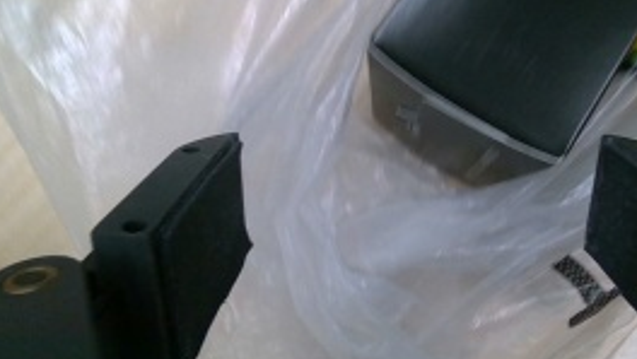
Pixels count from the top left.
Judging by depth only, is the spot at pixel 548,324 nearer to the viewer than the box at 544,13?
No.
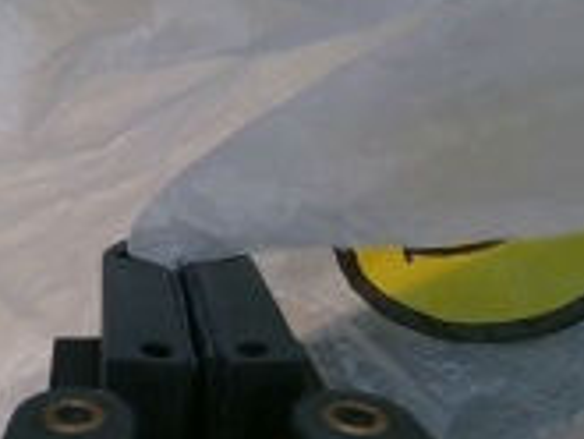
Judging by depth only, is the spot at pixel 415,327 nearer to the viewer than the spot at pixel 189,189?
No.
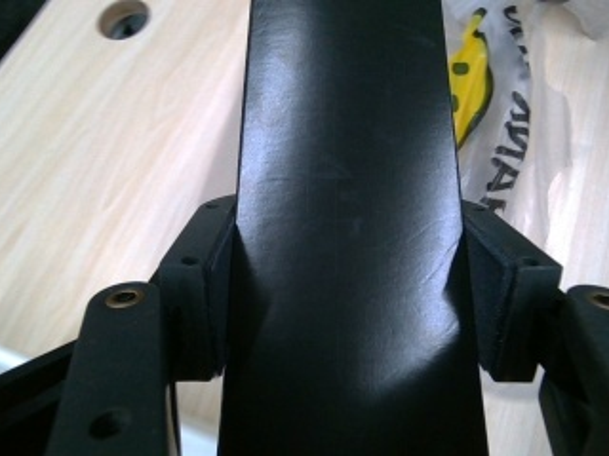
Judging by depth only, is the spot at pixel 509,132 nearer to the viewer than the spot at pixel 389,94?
No.
